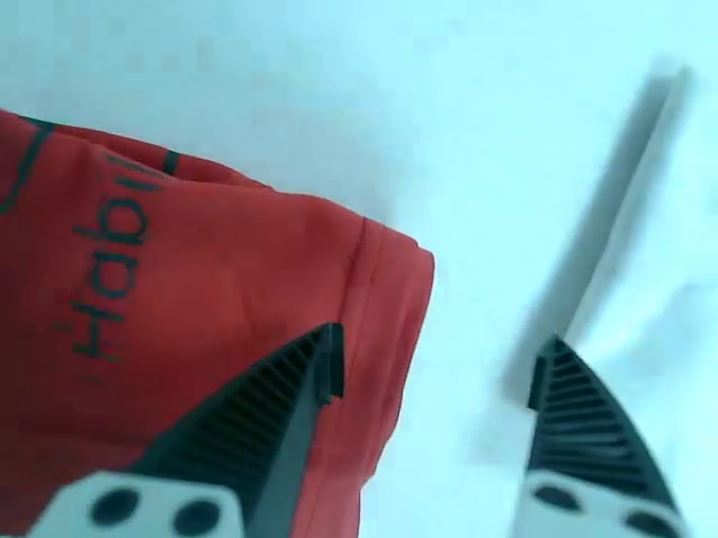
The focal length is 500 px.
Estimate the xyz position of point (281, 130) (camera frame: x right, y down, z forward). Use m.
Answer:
(-0.030, -0.047, 0.171)

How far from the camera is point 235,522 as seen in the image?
0.071 meters

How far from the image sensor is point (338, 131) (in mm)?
172

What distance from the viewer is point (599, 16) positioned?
0.167 m

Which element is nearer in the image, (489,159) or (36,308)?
(36,308)

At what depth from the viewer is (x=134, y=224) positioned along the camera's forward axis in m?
0.126

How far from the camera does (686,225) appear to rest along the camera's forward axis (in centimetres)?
17.2

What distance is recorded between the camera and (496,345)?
187mm

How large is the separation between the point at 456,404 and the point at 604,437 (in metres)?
0.103

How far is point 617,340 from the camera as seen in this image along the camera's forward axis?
0.543ft

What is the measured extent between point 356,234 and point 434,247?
0.051 metres

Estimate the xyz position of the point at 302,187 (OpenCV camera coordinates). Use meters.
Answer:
(-0.024, -0.028, 0.175)

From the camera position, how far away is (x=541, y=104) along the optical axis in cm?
17.1

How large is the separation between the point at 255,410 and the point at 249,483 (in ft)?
0.058

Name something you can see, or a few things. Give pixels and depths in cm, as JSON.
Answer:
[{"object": "folded red shirt", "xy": [169, 291], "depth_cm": 12.8}]

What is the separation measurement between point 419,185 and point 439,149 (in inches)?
0.54

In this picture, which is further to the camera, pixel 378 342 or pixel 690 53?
pixel 690 53
